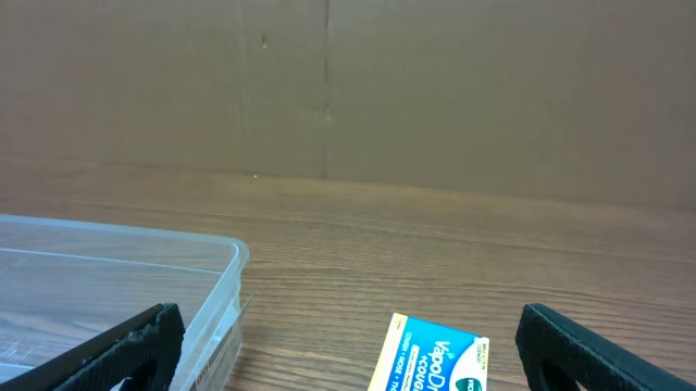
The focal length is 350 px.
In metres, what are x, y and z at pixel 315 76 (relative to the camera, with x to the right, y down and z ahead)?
(-0.046, -0.188, 0.564)

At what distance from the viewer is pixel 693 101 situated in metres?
0.515

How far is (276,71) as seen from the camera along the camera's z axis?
1.862 ft

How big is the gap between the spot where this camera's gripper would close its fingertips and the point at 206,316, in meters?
0.159

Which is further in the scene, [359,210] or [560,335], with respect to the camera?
[359,210]

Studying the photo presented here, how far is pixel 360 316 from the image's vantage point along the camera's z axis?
0.347 m

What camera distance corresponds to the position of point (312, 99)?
58.0cm

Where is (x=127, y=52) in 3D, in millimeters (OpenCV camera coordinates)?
(-361, -235, 581)

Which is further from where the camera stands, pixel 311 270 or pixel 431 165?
pixel 431 165

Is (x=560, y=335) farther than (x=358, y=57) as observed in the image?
No

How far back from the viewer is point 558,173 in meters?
0.585

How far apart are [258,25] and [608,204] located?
0.643 meters

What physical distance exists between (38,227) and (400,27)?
49.6 cm

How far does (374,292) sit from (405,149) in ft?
0.964

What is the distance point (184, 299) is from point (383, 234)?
263 millimetres

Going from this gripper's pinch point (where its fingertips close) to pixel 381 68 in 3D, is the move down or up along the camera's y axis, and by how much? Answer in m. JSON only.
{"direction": "up", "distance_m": 0.229}

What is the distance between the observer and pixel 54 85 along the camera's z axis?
0.621 meters

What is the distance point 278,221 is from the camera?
1.663 ft

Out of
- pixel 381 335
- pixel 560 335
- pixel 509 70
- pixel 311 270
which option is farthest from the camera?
pixel 509 70

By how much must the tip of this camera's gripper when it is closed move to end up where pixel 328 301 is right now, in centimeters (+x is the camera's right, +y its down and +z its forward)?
(-1.6, 7.6, 27.0)

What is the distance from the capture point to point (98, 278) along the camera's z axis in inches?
12.98

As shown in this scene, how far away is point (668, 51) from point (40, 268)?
2.654ft

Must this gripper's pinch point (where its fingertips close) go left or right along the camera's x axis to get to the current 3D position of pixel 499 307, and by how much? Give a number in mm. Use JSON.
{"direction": "right", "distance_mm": 161}

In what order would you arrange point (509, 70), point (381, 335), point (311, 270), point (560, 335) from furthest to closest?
point (509, 70) > point (311, 270) > point (381, 335) > point (560, 335)

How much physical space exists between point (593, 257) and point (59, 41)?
0.878 metres

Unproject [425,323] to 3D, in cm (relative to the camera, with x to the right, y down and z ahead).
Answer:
(7.0, 11.2, 30.5)

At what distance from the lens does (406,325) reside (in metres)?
0.301
